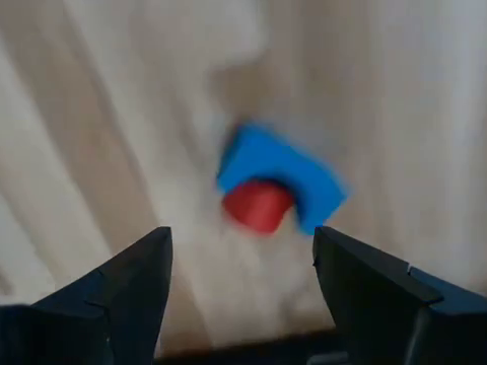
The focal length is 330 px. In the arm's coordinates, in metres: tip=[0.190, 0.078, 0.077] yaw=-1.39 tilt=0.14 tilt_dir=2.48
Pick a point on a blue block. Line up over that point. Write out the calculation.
Blue block: at (291, 173)
Spot straight below the gripper: (249, 169)
Offset right in the picture ≈ 0.021 m
Offset up in the picture ≈ -0.002 m
Picture right, in the arm's axes = (cos(yaw), sin(yaw)) = (cos(-1.39), sin(-1.39)) = (0.180, -0.984)
Picture up, in the arm's axes = (-sin(yaw), cos(yaw)) = (0.984, 0.180)
Move = offset right × picture right + offset up × picture up = 0.021 × (0.180, -0.984) + (-0.002) × (0.984, 0.180) = (0.002, -0.021) m
Target = tip + move = (0.190, 0.078) + (0.002, -0.021) = (0.192, 0.057) m
Distance to move = √(0.002² + (-0.021)²) = 0.021 m
Lined up before the move (within 0.02 m)? 0.021 ≥ 0.02, so no
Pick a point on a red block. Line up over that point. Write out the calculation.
Red block: at (259, 206)
Spot straight below the gripper: (249, 169)
Offset right in the picture ≈ 0.006 m
Offset up in the picture ≈ -0.022 m
Picture right, in the arm's axes = (cos(yaw), sin(yaw)) = (cos(-1.39), sin(-1.39)) = (0.180, -0.984)
Picture up, in the arm's axes = (-sin(yaw), cos(yaw)) = (0.984, 0.180)
Move = offset right × picture right + offset up × picture up = 0.006 × (0.180, -0.984) + (-0.022) × (0.984, 0.180) = (-0.021, -0.010) m
Target = tip + move = (0.190, 0.078) + (-0.021, -0.010) = (0.169, 0.068) m
Distance to move = √((-0.021)² + (-0.010)²) = 0.023 m
Lined up before the move (within 0.02 m)? 0.023 ≥ 0.02, so no
